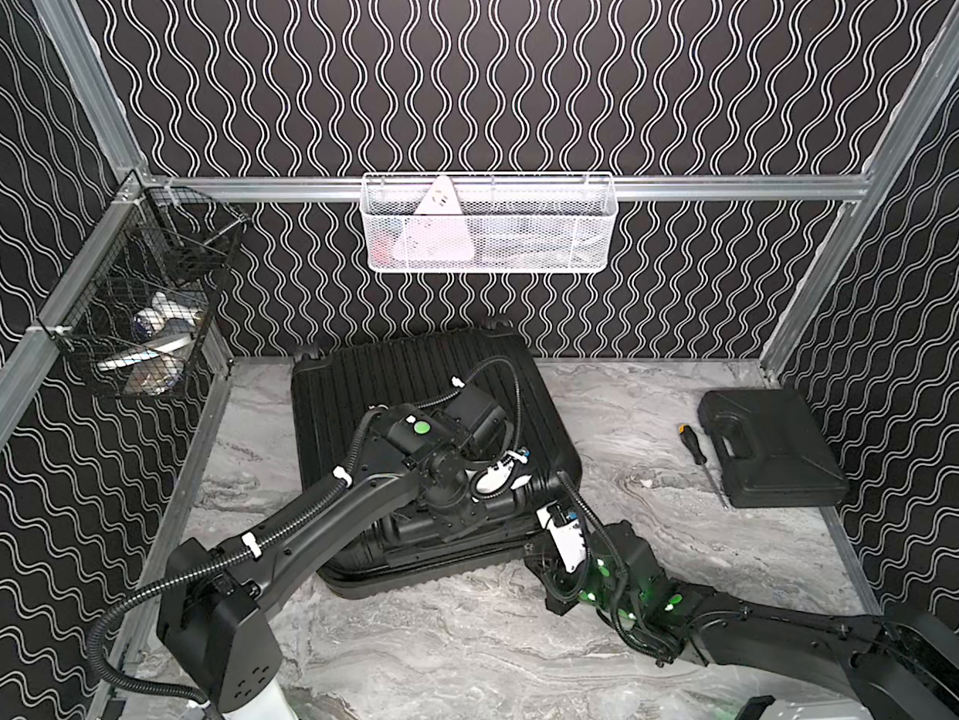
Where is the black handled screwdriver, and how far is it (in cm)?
(690, 438), 107.7 cm
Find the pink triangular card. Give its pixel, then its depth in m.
(438, 232), 0.885 m
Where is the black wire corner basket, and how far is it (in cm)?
(134, 319), 85.6 cm
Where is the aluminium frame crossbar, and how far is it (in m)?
(157, 186), 0.928 m
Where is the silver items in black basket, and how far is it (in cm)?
(162, 331), 87.3 cm
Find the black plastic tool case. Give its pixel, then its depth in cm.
(770, 446), 102.0 cm
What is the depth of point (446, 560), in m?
0.833
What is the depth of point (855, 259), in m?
1.012
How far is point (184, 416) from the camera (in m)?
1.128
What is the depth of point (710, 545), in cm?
96.4
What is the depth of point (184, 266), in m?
0.941
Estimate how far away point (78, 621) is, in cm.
81.6
